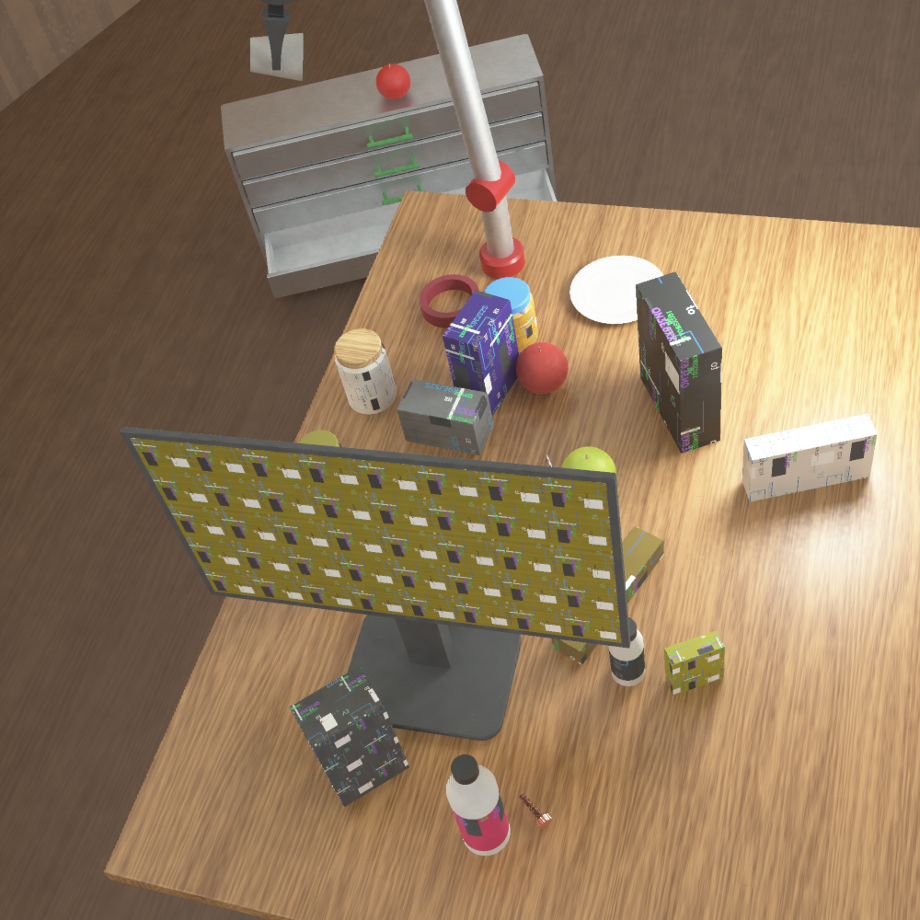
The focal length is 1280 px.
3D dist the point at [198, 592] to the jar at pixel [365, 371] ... 0.88 metres
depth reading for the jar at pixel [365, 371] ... 1.90 metres
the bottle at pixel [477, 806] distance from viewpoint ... 1.42 metres
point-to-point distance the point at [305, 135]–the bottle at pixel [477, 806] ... 1.90 metres
